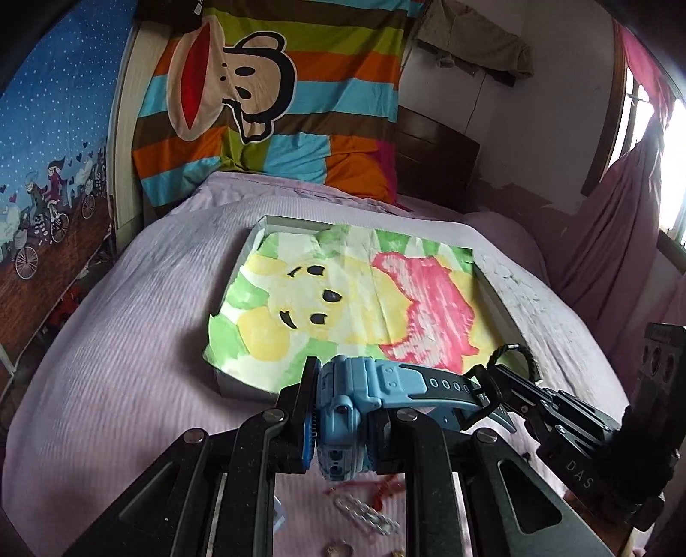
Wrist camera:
Input: What's the depth to the surface at <392, 169>? Use a full sentence.
Output: The distance between the camera and the surface at <392, 169> comes out to 1.309 m.
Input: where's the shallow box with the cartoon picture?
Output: on the bed
Input: How far off is the surface at <143, 133> from the surface at <510, 333>? Use a full sentence.
Output: Going straight from the surface at <510, 333> to the surface at <143, 133> covers 1.433 m.
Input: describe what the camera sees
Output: A gripper holds a light blue watch over a bed with a shallow box showing a yellow cartoon bear, with a striped monkey-face cloth hanging behind.
Input: Based on this photo, what's the distance between the chunky blue plastic watch located at <343, 411> and the surface at <392, 169>? Use a full sentence.
Output: The actual distance between the chunky blue plastic watch located at <343, 411> and the surface at <392, 169> is close to 1.465 m.
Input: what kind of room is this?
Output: It looks like a bedroom with pink curtains at the window.
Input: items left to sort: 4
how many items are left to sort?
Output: There are 4 items left to sort.
Input: Who's farther from the camera here, the chunky blue plastic watch located at <343, 411> or the surface at <143, 133>? Use a full sentence.
Output: Of the chunky blue plastic watch located at <343, 411> and the surface at <143, 133>, the more distant from the viewpoint is the surface at <143, 133>.
